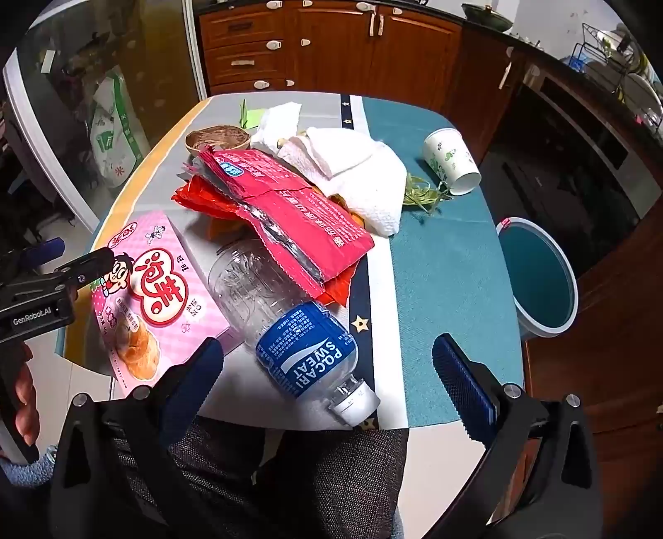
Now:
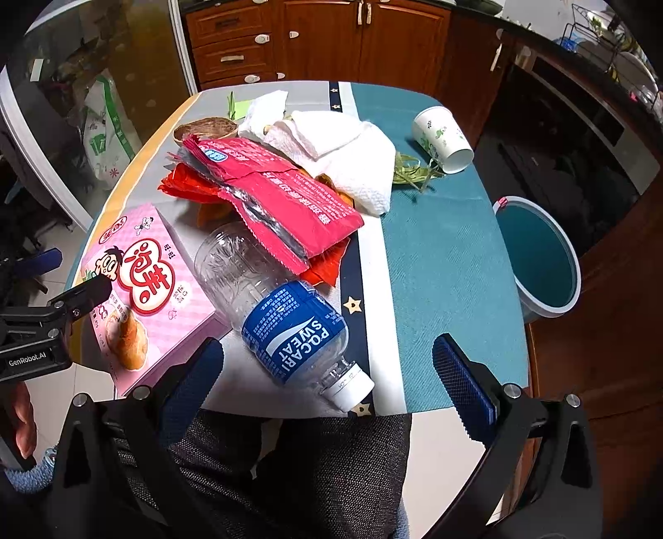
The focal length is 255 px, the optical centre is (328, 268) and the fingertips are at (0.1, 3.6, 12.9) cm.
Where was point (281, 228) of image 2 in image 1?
[298, 250]
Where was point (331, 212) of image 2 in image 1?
[344, 234]
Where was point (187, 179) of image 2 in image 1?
[202, 192]
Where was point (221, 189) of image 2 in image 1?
[239, 207]
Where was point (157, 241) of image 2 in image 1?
[169, 252]
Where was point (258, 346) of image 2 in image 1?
[273, 363]
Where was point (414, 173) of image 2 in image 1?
[423, 196]
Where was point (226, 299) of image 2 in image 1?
[241, 316]
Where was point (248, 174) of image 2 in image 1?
[265, 192]
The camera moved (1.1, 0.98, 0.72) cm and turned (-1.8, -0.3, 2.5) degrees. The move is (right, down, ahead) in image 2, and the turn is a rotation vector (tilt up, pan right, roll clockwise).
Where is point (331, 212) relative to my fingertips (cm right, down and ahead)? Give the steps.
In image 1: (344, 234)
Lens distortion: small
Corrected for the turn = (344, 234) rotated by (1.8, 0.3, -2.5) degrees = (344, 225)
Shift in x = 344 - 331 = 13 px
Pixels from centre = 344 - 328 = 16 px
Depth = (focal length * move right - pixels from centre * move ahead) / shift = (255 * 1.1 - 16 * 0.72) / 13 = (280.5 - 11.52) / 13 = 268.98 / 13 = 20.7 cm
Right of the camera = (x - centre x) * depth / focal length = (331 - 328) * 20.7 / 255 = 0.2 cm
Down from the camera = (y - centre y) * depth / focal length = (212 - 268) * 20.7 / 255 = -4.5 cm
Offset = (right, down, depth) - fingertips = (0.2, -4.5, 20.7) - (0.1, 3.6, 12.9) = (0.1, -8.1, 7.8) cm
Would the fingertips close on that exact spot? no
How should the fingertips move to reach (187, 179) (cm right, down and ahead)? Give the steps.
In image 1: (202, 192)
Lens distortion: too large to triangulate
Estimated depth ~ 18.7 cm
Right of the camera ~ -12.2 cm
Down from the camera ~ -7.7 cm
Offset = (right, down, depth) - fingertips = (-12.2, -7.7, 18.7) - (0.1, 3.6, 12.9) = (-12.3, -11.3, 5.8) cm
Would the fingertips close on that exact spot? no
